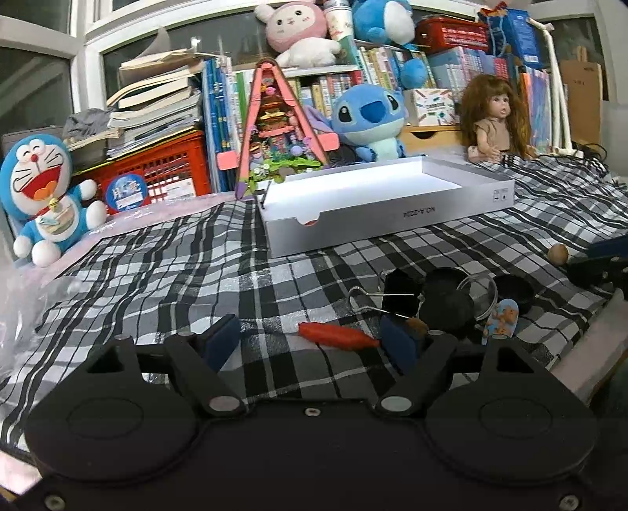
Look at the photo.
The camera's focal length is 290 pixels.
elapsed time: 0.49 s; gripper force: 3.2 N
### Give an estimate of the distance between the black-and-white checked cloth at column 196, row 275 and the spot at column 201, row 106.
43.4 cm

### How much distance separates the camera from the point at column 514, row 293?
15.1 cm

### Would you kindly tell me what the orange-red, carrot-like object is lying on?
It is lying on the black-and-white checked cloth.

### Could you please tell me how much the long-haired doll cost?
Sorry, the photo can't show that.

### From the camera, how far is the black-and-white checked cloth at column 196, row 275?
25.1 cm

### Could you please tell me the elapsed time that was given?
The elapsed time given is 0.49 s.

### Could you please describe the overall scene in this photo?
A surface covered with a patterned cloth holds a shallow open box, some dark cups or pots and a few small objects. Behind it are rows of books, red baskets, plush toys and a doll, with windows at the back. Black gripper parts are visible in the foreground.

